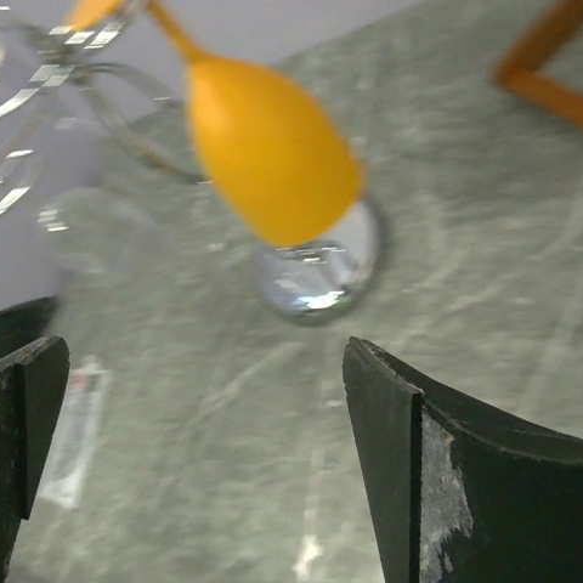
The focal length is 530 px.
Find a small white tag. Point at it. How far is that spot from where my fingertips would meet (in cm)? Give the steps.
Where the fingertips would meet: at (204, 355), depth ≈ 14.9 cm
Small white tag: at (73, 443), depth ≈ 69.4 cm
Ahead = object depth - fingertip depth = 69.4 - 14.9 = 54.5 cm
Right of the fingertips ≈ -19.4 cm
Down from the fingertips ≈ 18.6 cm
Total distance = sqrt(ahead^2 + right^2 + down^2) = sqrt(54.5^2 + (-19.4)^2 + 18.6^2) = 60.8 cm
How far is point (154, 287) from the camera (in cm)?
70.2
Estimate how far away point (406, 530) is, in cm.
9.9
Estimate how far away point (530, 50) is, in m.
0.44
